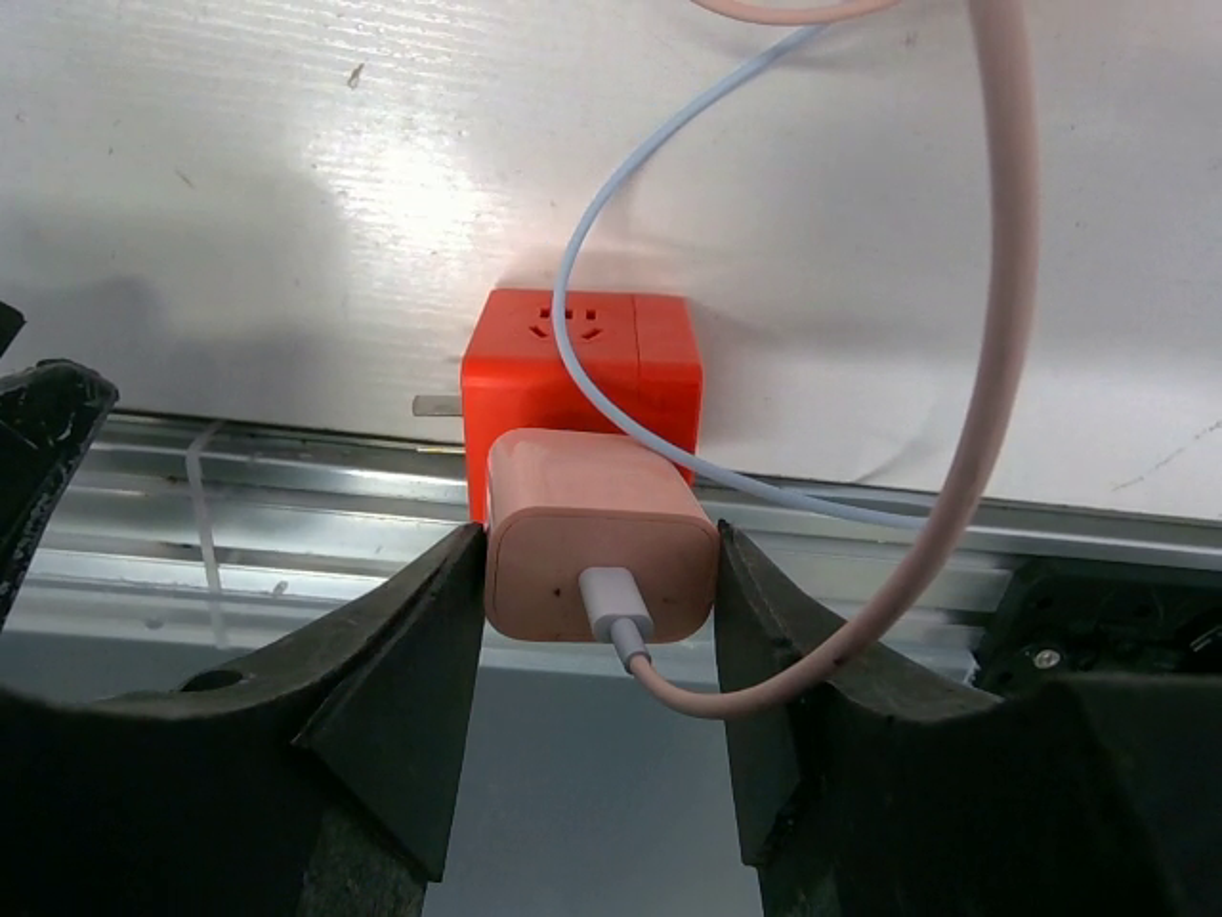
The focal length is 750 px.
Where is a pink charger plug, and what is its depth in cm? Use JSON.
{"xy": [579, 501], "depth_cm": 13.4}
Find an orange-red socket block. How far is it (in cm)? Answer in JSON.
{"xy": [634, 342], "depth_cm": 19.3}
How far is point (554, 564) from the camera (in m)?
0.132
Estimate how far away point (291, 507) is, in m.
0.265
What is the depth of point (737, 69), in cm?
19.8
